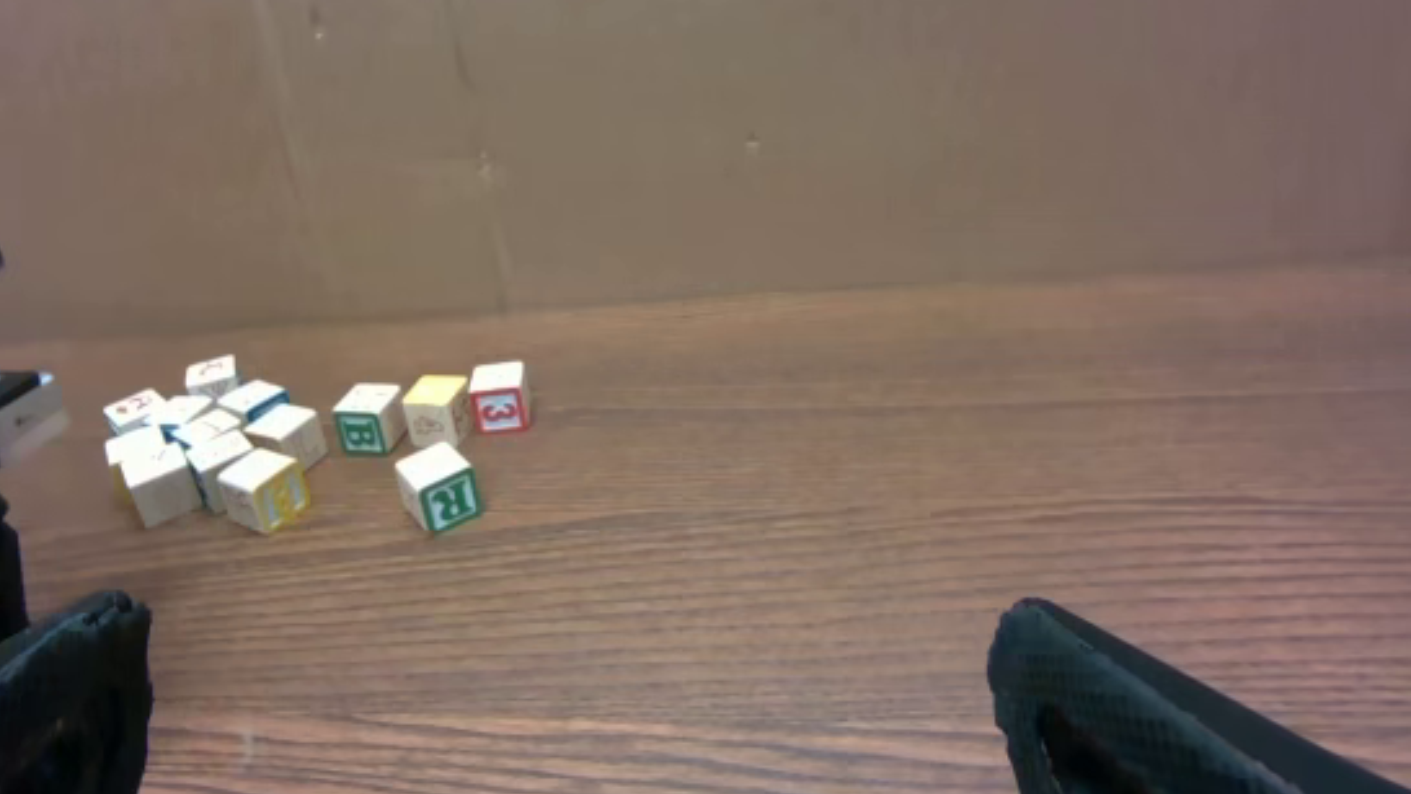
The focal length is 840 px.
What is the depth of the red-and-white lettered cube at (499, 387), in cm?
48.9
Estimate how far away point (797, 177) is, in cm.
58.2
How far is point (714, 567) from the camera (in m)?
0.368
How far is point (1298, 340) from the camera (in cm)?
47.3
